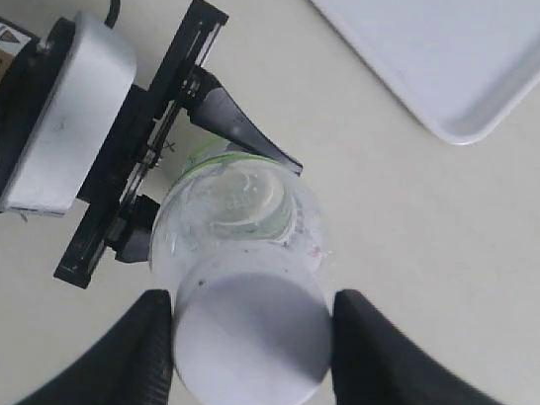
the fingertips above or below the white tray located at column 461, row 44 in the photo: Below.
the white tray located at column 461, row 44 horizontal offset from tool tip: 6.3 inches to the right.
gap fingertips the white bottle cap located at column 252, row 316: 0.7 inches.
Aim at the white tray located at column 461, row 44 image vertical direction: Up.
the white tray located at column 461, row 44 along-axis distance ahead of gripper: 10.8 inches.
